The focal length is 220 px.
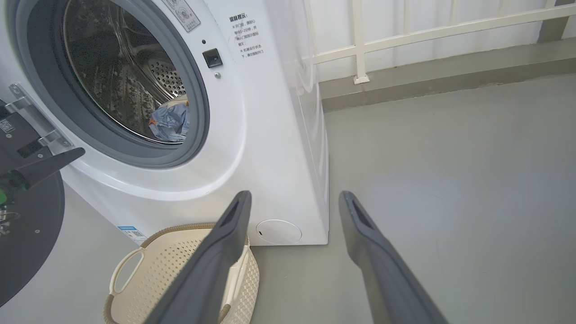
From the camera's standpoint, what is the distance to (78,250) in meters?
0.726

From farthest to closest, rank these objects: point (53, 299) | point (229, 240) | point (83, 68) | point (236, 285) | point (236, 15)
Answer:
point (53, 299)
point (83, 68)
point (236, 285)
point (236, 15)
point (229, 240)

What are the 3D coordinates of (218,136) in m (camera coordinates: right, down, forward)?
(-0.122, -0.046, 0.375)

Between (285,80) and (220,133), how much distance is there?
0.152m

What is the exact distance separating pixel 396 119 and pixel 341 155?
0.298 meters

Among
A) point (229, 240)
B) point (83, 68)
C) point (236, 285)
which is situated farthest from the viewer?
point (83, 68)

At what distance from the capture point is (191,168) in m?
0.433

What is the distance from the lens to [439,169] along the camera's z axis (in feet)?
2.002

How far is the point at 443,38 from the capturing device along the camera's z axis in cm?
96.8

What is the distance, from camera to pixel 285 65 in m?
0.288

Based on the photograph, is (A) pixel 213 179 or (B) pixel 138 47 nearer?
(A) pixel 213 179

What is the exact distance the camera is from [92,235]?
2.539 feet

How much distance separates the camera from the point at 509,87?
0.846 meters

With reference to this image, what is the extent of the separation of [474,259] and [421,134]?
458 millimetres

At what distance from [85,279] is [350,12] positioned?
1.331m

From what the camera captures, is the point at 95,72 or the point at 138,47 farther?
the point at 138,47

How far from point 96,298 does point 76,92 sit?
535 mm

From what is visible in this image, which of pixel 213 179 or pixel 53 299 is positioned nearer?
pixel 213 179

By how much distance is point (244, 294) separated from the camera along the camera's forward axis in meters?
0.390

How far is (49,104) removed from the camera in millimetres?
373

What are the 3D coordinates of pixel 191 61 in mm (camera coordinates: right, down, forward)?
(-136, -141, 299)

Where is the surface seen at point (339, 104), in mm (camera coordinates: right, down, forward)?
(231, -265, 996)

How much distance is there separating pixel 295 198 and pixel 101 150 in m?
0.408
